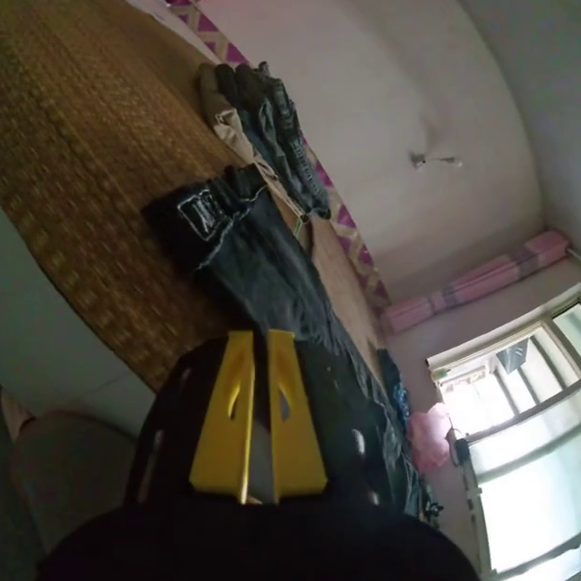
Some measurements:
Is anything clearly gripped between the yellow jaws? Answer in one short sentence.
No, nothing is clearly gripped between the jaws, though dark clothing lies just beyond them.
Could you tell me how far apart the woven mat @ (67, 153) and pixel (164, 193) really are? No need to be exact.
0.1 m
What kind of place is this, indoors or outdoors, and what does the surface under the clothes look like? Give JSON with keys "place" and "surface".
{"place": "indoors", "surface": "brown woven mat"}
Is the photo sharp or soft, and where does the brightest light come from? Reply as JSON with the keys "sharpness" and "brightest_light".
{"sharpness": "soft", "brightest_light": "window"}
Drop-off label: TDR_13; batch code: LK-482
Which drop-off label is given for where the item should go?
TDR_13
